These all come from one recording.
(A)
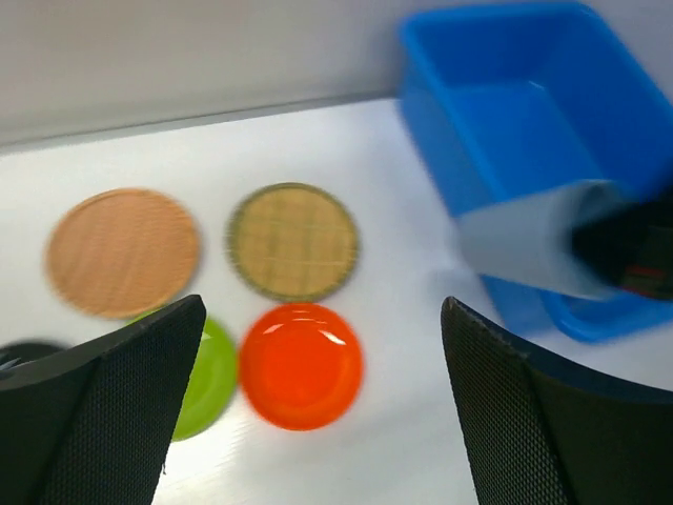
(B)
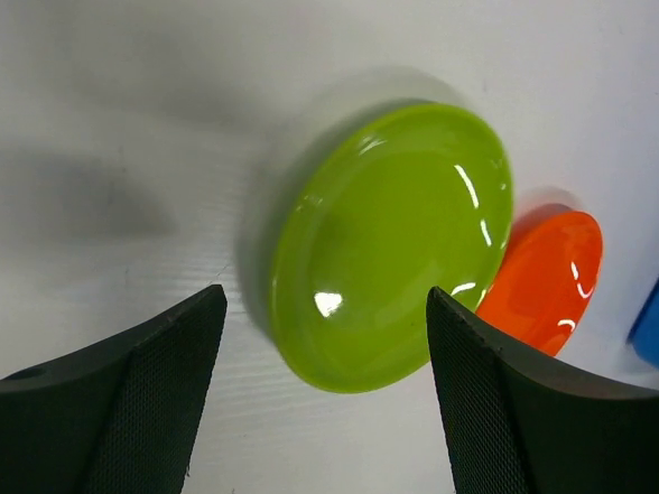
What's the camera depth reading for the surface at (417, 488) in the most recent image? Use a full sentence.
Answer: The range from the camera to the surface at (417, 488) in the most recent image is 359 millimetres.
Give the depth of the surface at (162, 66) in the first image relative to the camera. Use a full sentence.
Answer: The estimated depth of the surface at (162, 66) in the first image from the camera is 554 millimetres.
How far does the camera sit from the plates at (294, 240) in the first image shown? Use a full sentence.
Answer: The plates at (294, 240) in the first image shown lies at roughly 567 millimetres from the camera.
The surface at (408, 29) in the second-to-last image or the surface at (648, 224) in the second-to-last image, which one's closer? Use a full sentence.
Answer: Of the surface at (648, 224) in the second-to-last image and the surface at (408, 29) in the second-to-last image, the camera is closer to the surface at (648, 224) in the second-to-last image.
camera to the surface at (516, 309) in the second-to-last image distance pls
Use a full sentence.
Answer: In camera coordinates, the surface at (516, 309) in the second-to-last image has a depth of 511 millimetres.
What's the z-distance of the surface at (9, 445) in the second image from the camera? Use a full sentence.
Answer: The surface at (9, 445) in the second image has a depth from the camera of 57 millimetres.
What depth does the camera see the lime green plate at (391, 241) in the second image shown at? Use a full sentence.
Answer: The z-distance from the camera to the lime green plate at (391, 241) in the second image shown is 218 millimetres.
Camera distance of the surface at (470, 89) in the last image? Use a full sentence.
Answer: The distance between the camera and the surface at (470, 89) in the last image comes out to 213 millimetres.
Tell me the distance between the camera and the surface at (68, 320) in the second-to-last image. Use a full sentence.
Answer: The distance from the camera to the surface at (68, 320) in the second-to-last image is 483 millimetres.
